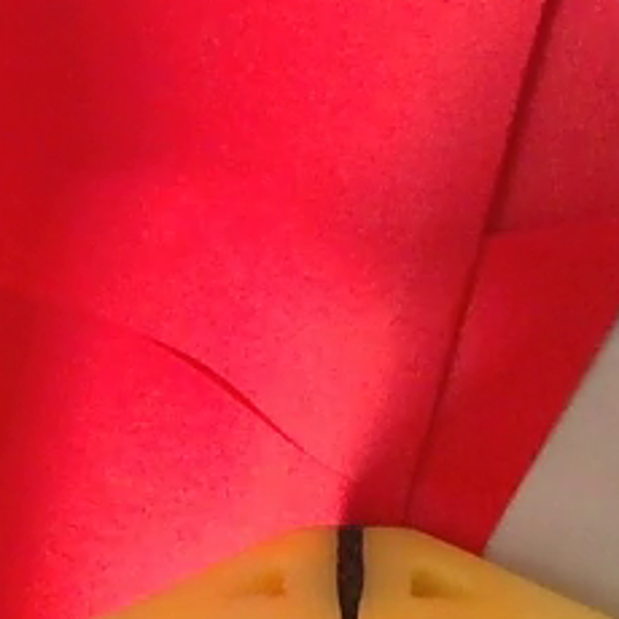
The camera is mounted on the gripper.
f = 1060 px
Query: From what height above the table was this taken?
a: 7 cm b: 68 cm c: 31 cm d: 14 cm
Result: a
